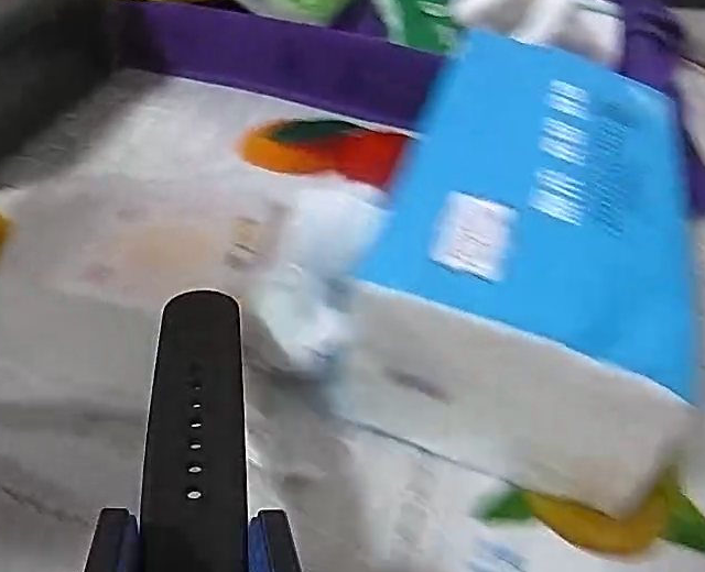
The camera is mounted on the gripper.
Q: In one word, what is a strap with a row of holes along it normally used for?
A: Fastening
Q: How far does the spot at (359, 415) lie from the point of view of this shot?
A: The depth of the spot at (359, 415) is 18.6 centimeters.
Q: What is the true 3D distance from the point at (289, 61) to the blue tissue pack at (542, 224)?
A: The segment joining the point at (289, 61) and the blue tissue pack at (542, 224) has a length of 17.4 centimeters.
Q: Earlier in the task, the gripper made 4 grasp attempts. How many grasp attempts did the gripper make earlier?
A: The gripper made 4 grasp attempts.
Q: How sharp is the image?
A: Much of the image is blurry, as if the camera was moving.
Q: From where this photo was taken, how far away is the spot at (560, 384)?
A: The distance from the camera to the spot at (560, 384) is 15.2 centimeters.
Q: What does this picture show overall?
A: A black strap with a row of holes stands in the foreground near a blue and white package, on a pale surface printed with colourful fruit-like designs.
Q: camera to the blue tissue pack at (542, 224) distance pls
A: The depth of the blue tissue pack at (542, 224) is 16.8 centimeters.
